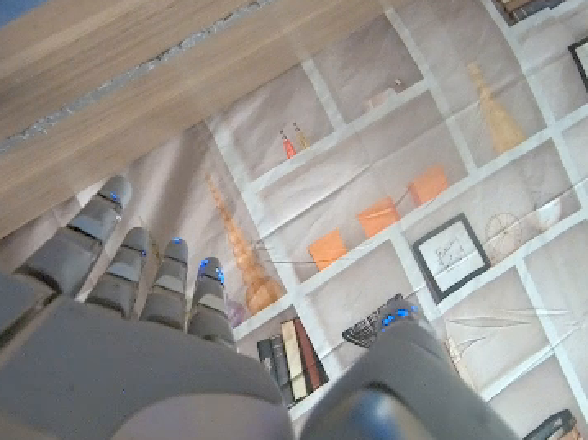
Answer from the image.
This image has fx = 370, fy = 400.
Estimate the distance between the camera and pixel (x=546, y=48).
Answer:
~72.7 centimetres.
How far back from the lens is pixel (x=380, y=35)?
Answer:
~63.2 centimetres.
Depth reading at pixel (x=498, y=36)?
Answer:
~70.1 centimetres.
Tell me how far into the scene pixel (x=497, y=375) sits, measured from the camera.
Answer:
~66.8 centimetres.
Work out how much farther pixel (x=490, y=202) lies from the camera than pixel (x=308, y=44) does.
Answer:
~17.0 centimetres.
i need the depth for pixel (x=189, y=53)
Answer:
~28.2 centimetres.
Calculate the distance from pixel (x=308, y=44) to pixel (x=490, y=202).
Answer:
~38.3 centimetres.
Estimate the real-world distance between pixel (x=498, y=36) and pixel (x=189, y=53).
Answer:
~60.2 centimetres.
